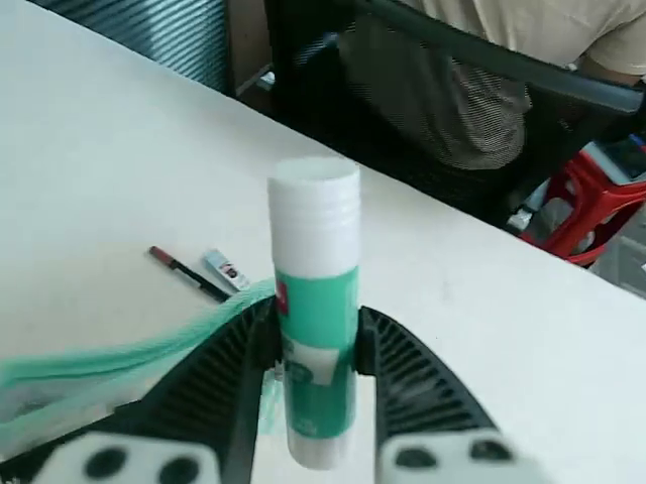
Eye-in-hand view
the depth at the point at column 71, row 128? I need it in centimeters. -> 50.1 centimeters
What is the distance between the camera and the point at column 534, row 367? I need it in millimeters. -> 445 millimeters
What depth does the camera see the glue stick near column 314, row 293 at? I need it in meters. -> 0.119 meters
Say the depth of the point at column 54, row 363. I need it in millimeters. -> 354 millimeters
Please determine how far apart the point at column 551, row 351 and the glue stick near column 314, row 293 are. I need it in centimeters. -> 41.8 centimeters
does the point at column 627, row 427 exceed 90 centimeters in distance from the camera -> no
